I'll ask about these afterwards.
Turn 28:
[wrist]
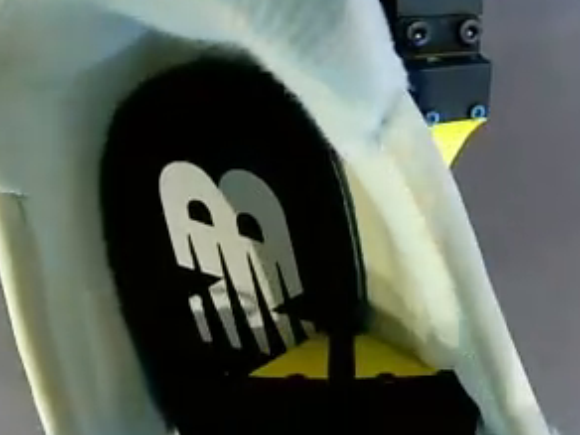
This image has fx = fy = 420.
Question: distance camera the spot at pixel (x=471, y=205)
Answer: 140 millimeters

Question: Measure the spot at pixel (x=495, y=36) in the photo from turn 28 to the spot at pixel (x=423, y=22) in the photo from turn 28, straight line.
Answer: 90 millimeters

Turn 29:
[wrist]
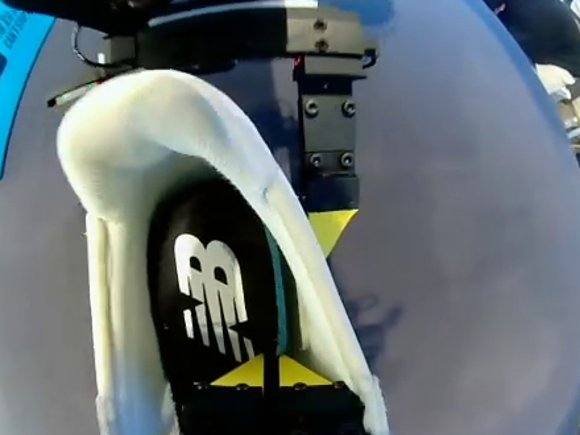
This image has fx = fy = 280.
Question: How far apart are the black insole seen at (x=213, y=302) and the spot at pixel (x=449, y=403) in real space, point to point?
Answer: 181 millimeters

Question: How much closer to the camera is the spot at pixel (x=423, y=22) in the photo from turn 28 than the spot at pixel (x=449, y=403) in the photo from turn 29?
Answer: 71 millimeters

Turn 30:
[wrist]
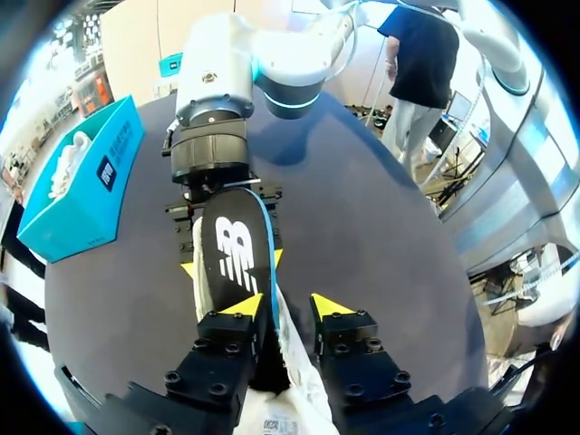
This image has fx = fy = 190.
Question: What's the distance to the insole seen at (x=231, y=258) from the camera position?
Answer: 138 millimeters

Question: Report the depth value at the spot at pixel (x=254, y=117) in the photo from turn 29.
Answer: 177 millimeters

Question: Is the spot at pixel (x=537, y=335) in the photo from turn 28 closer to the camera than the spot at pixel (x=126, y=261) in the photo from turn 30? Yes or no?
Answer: yes

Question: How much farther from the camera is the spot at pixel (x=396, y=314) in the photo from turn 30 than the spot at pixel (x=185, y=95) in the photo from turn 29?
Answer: 180 millimeters

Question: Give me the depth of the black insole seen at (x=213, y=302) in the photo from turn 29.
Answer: 104 millimeters

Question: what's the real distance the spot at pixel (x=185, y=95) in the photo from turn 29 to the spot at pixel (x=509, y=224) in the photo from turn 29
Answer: 236 millimeters

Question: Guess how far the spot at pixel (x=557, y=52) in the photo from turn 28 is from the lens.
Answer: 138 millimeters

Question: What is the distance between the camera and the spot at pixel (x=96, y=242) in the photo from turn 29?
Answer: 68 millimeters

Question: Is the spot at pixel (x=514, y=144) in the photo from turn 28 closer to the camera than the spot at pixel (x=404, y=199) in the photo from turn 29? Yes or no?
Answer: yes

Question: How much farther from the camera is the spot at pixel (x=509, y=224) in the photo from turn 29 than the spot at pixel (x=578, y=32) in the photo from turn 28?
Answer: 37 millimeters

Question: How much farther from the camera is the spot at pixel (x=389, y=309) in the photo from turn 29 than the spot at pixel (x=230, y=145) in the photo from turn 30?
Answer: 26 millimeters

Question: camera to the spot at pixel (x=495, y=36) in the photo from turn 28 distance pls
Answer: 137 millimeters

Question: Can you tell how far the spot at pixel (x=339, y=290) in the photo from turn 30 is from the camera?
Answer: 246 millimeters

